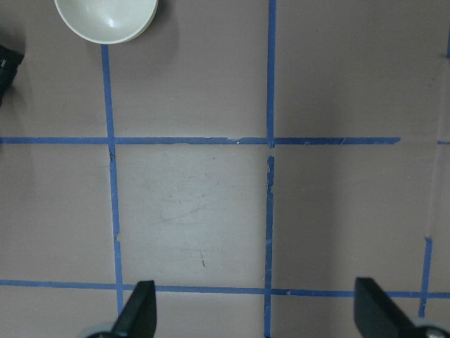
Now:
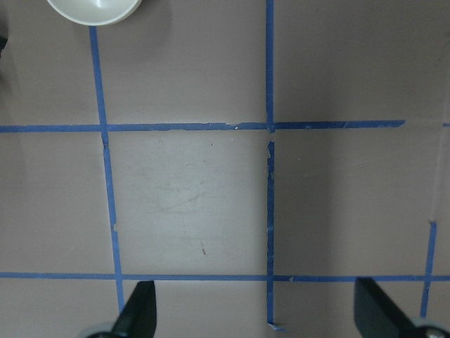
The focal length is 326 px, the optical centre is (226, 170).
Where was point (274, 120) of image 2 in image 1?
[274, 136]
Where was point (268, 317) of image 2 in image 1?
[265, 331]
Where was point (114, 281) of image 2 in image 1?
[114, 291]
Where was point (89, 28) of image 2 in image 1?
[101, 46]
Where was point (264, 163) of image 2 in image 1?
[264, 177]
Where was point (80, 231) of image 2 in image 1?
[84, 240]
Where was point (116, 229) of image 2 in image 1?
[119, 240]
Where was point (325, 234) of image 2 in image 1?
[323, 248]
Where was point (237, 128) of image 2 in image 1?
[238, 143]
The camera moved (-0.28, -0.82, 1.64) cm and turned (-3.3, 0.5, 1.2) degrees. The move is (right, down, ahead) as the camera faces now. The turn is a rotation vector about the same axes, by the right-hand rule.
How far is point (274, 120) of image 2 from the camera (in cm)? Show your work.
Match in image 1: (274, 136)
Lens distortion: small
Without the rotation = (274, 136) rotated by (3.3, -0.5, -1.2) degrees = (271, 116)
Shift in y = 116 - 120 = -4 px, too small to triangulate
Estimated depth ≈ 45.7 cm
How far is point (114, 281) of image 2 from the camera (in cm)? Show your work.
Match in image 1: (114, 291)
Lens distortion: small
Without the rotation = (114, 291) rotated by (3.3, -0.5, -1.2) degrees = (115, 273)
Shift in y = 273 - 281 = -8 px, too small to triangulate
Estimated depth ≈ 52.1 cm
